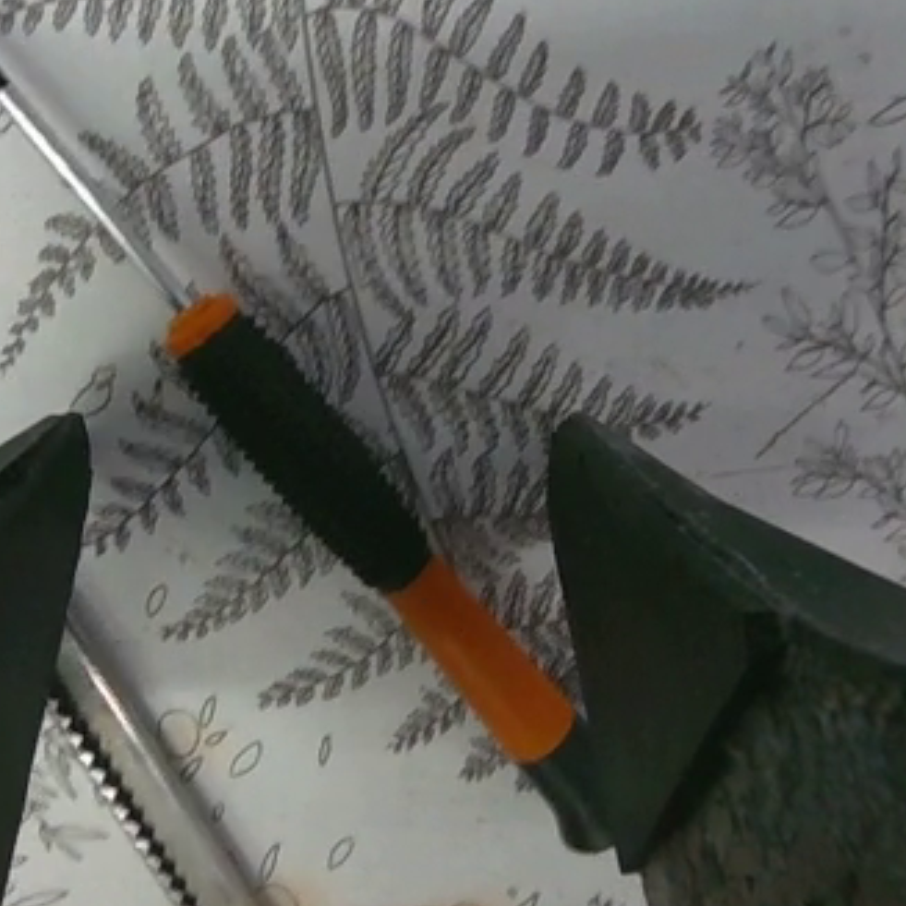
**After exchanging the two side halves of this picture, would the right half contain the thin screwdriver at 245,378?**
Yes.

**If you crop this photo a little at a time from the top edge, which of the thin screwdriver at 245,378 or the serrated blade at 164,821 gets cut off first?**
The thin screwdriver.

**If a horizontal line sweeps down the photo from its top edge, which would it touch first, the thin screwdriver at 245,378 or the serrated blade at 164,821?**
The thin screwdriver.

